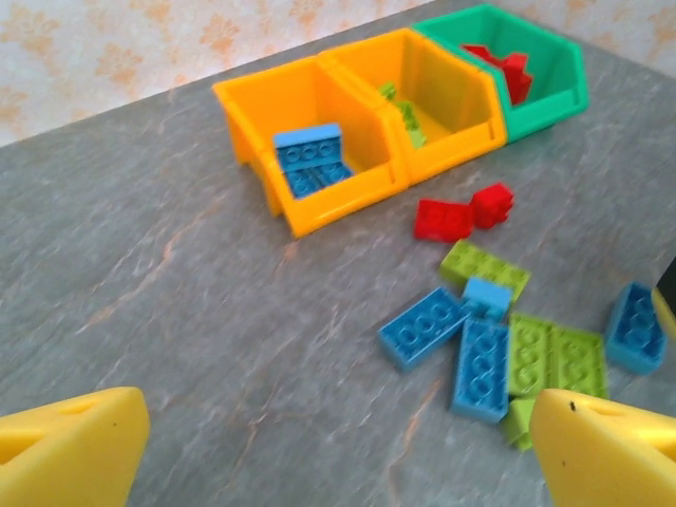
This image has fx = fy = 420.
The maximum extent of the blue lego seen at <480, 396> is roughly 2.6 inches.
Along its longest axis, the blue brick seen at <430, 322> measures 2.6 inches.
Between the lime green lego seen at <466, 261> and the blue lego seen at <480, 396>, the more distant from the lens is the lime green lego.
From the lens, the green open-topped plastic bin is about 17.3 inches away.
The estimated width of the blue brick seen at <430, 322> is 1.4 inches.
